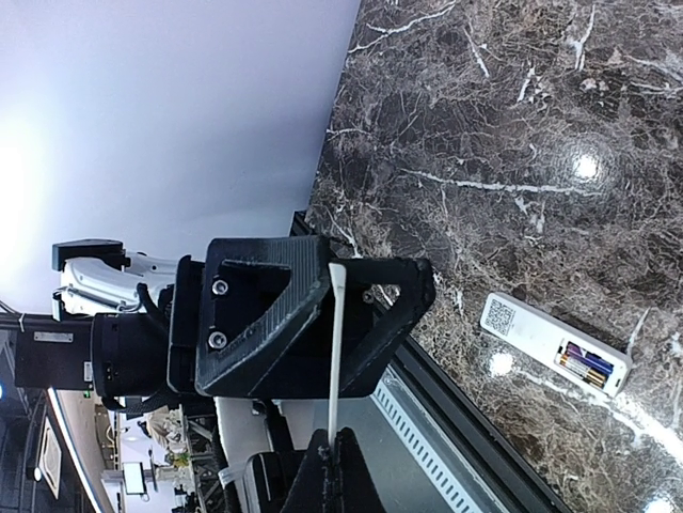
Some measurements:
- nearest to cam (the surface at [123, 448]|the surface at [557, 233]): the surface at [557, 233]
